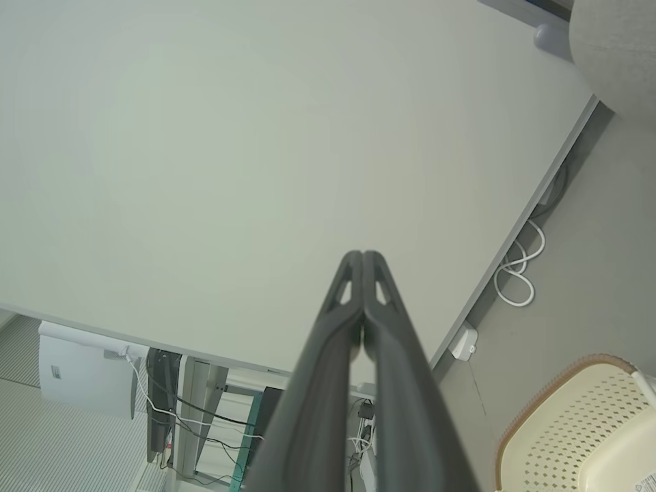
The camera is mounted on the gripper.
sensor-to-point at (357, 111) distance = 62.0 cm
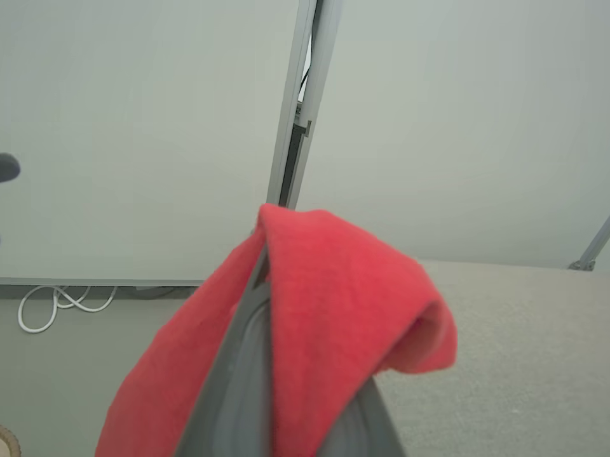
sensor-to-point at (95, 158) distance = 57.9 cm
